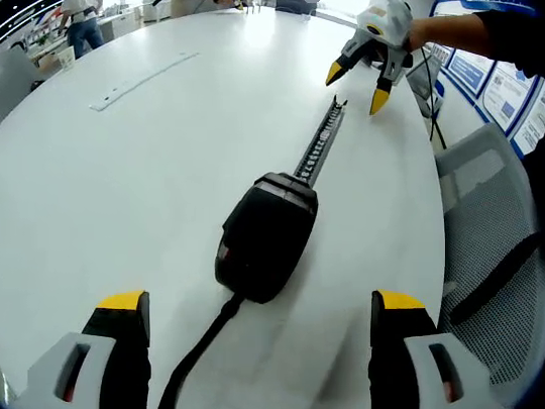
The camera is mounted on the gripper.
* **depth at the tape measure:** 10.8 cm
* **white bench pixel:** <100, 183>
